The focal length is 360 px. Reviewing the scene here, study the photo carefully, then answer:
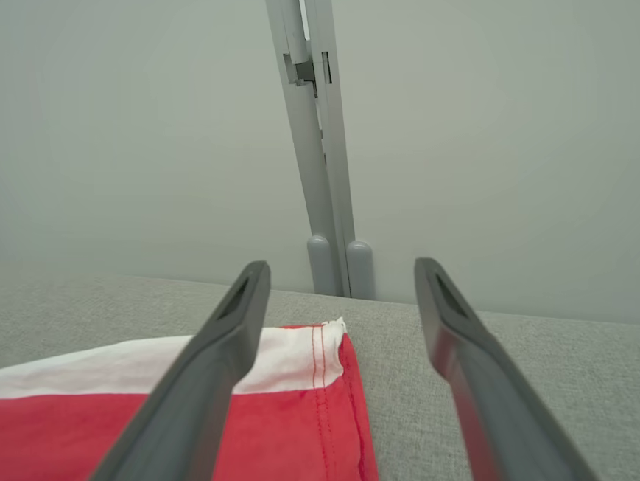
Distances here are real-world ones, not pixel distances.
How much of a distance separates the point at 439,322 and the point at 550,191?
0.417 m

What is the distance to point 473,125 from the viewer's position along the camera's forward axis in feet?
1.332

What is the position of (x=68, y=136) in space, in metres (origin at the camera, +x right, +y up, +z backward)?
(-0.432, 0.180, -0.632)

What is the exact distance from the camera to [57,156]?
66.6 centimetres

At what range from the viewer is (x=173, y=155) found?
1.913 feet

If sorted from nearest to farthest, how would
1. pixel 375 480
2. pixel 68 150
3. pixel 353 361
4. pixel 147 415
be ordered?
1. pixel 147 415
2. pixel 375 480
3. pixel 353 361
4. pixel 68 150

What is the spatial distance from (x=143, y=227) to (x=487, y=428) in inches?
28.93

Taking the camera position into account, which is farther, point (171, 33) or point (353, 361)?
point (171, 33)

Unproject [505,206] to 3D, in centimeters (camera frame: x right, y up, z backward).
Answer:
(23.2, 4.1, -44.5)

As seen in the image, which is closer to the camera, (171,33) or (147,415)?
(147,415)

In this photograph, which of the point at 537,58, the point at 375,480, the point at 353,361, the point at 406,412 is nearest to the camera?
the point at 375,480

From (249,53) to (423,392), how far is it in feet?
1.437

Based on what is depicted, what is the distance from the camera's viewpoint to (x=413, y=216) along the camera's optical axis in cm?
49.5

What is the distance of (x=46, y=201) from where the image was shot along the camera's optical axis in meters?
0.750

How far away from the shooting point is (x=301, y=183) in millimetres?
539

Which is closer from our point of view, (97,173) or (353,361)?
(353,361)

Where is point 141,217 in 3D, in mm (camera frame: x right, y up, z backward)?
(-333, 43, -688)

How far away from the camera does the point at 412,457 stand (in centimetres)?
16.0

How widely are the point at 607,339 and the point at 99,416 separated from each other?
280 millimetres

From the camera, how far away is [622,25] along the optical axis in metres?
0.316

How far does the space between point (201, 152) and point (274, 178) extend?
12.3 cm

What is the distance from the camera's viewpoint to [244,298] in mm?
91

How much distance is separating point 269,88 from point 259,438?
0.423m
